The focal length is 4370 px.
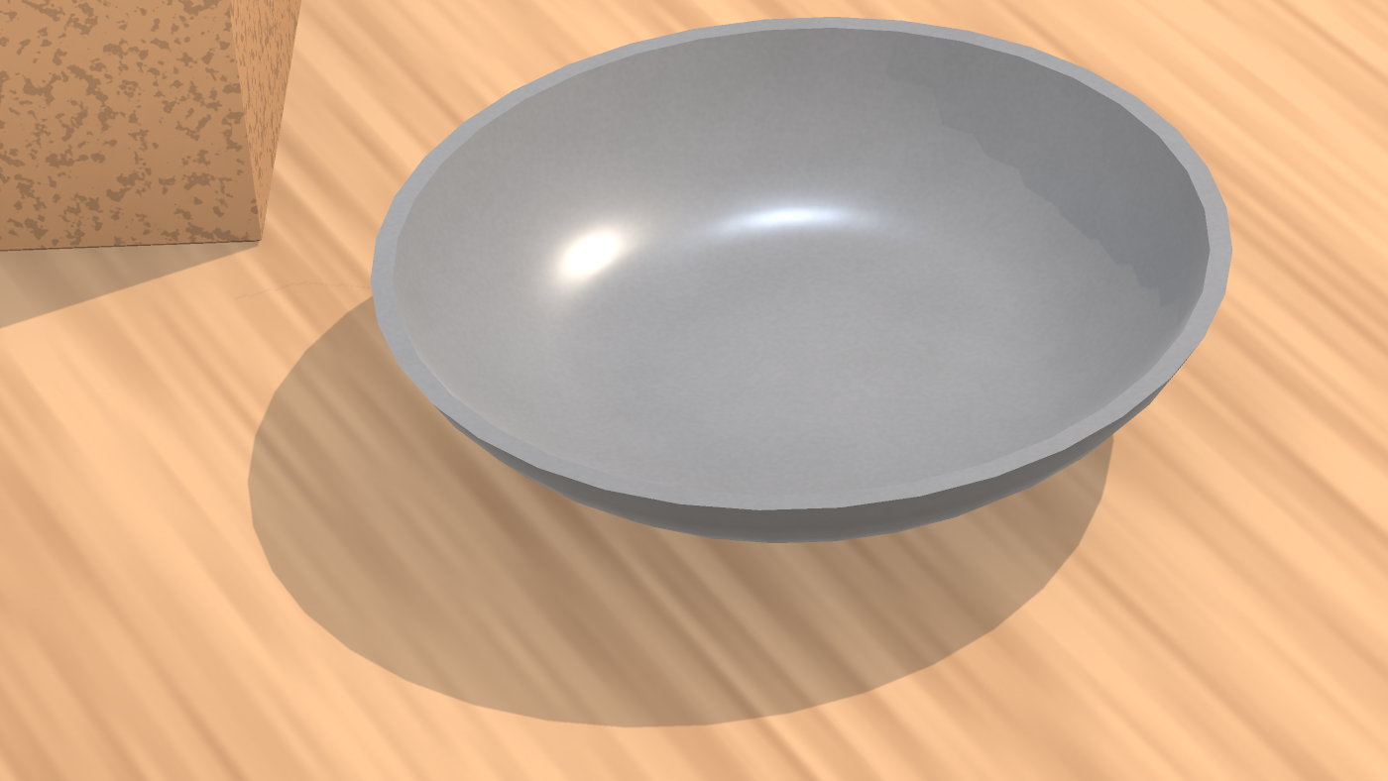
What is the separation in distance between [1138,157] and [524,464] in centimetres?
10.7

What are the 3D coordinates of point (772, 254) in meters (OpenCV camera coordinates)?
(0.011, -0.019, 0.624)

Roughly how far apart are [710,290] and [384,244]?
0.051 m

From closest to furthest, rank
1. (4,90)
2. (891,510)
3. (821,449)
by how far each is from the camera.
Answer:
(891,510), (821,449), (4,90)

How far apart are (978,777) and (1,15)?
7.27 inches

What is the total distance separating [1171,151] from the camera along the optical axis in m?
0.601

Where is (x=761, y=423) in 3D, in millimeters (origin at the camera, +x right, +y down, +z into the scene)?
(9, 4, 592)

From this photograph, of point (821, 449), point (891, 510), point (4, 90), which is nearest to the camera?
point (891, 510)

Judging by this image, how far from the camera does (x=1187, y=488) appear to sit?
0.582 meters

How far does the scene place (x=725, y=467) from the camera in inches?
23.01

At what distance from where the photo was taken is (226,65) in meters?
0.622

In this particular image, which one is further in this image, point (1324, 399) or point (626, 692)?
point (1324, 399)

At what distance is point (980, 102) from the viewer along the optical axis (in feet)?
2.054

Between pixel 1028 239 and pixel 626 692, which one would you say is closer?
pixel 626 692

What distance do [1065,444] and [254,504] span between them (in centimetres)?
11.4

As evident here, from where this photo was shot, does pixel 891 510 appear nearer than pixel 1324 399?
Yes

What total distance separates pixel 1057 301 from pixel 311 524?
108 millimetres

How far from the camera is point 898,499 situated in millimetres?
543

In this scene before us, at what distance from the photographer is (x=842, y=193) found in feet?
2.064

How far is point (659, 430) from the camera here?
1.941 feet

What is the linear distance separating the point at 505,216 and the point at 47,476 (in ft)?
0.242

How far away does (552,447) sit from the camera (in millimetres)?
583

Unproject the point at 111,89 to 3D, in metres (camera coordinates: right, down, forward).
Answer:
(-0.083, -0.043, 0.624)
